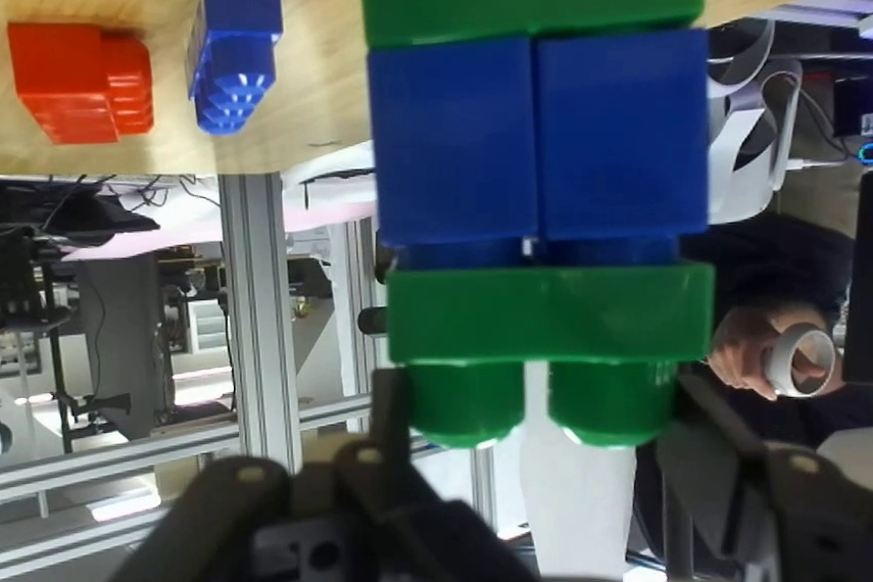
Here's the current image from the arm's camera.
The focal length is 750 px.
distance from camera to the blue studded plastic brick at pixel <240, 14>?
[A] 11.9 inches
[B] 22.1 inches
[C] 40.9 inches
A
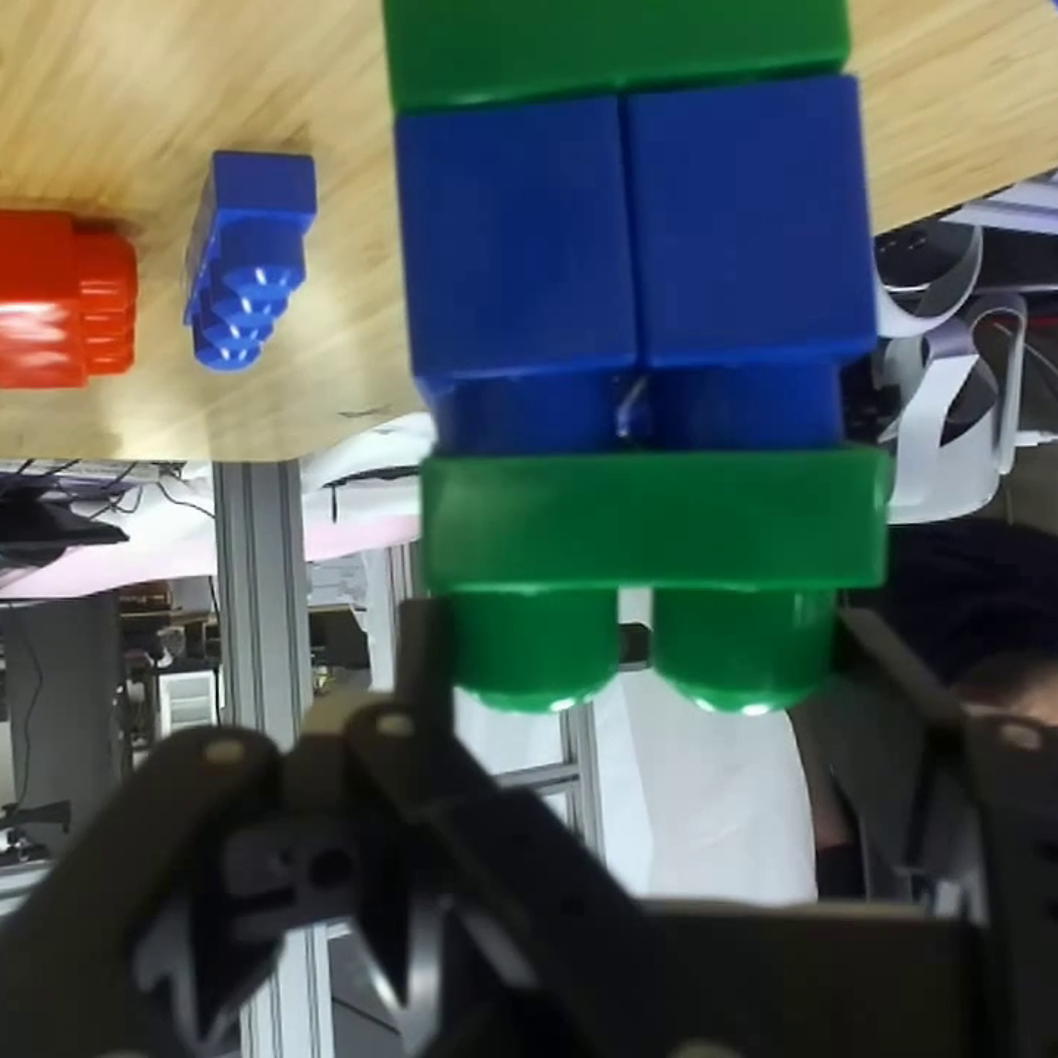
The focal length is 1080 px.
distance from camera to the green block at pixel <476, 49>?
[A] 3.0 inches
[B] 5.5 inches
B
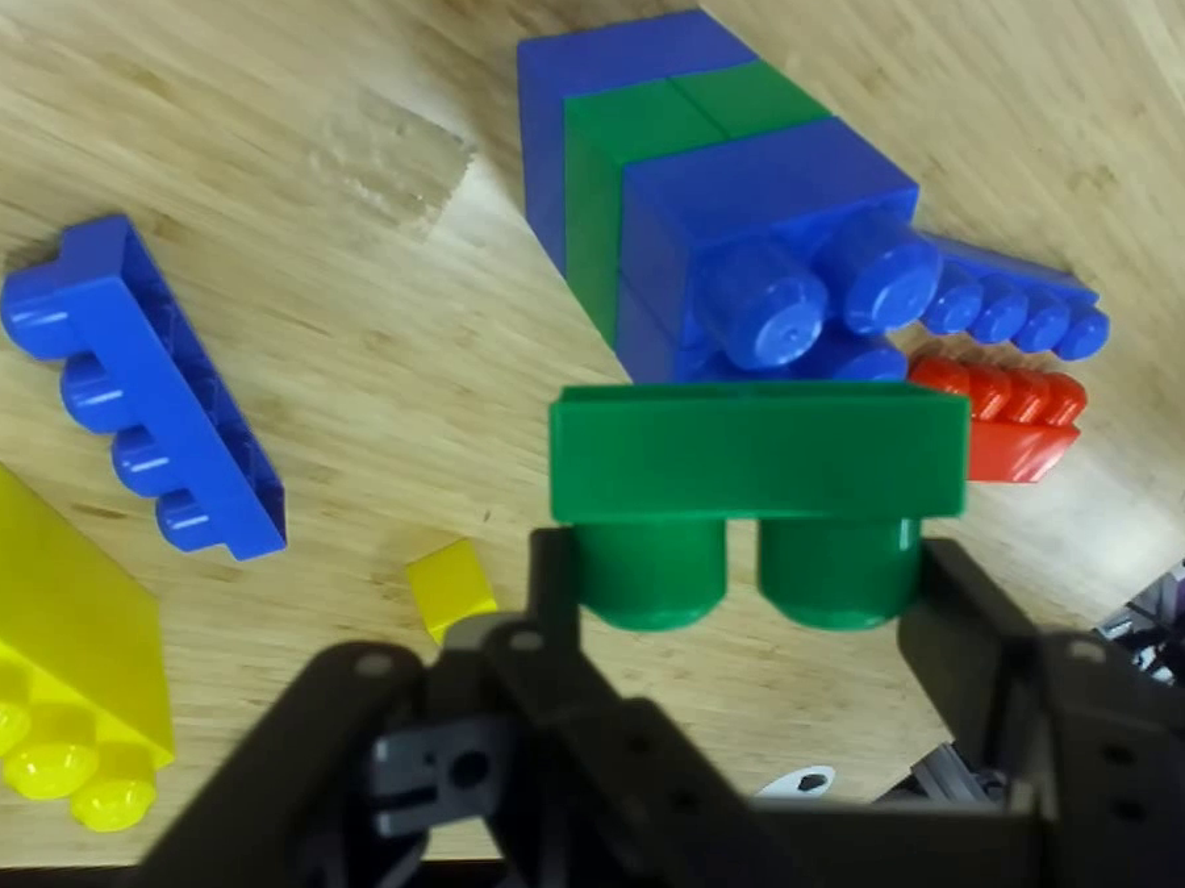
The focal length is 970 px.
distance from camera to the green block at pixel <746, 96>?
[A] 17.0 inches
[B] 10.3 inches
B
